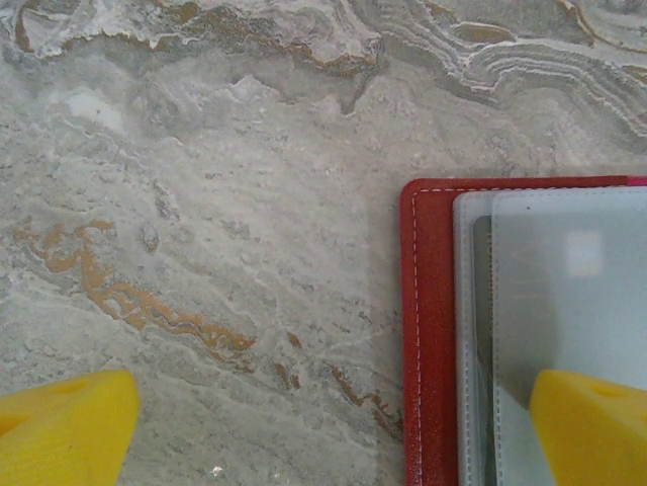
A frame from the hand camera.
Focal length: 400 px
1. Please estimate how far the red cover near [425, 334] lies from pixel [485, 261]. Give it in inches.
About 0.9 inches
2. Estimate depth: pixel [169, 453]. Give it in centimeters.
About 10.5 centimeters
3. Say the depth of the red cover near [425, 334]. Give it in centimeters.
About 10.2 centimeters
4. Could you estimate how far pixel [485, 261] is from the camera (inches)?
About 3.9 inches
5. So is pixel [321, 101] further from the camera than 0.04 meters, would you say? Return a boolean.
True
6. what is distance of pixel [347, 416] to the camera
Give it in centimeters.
About 10.4 centimeters
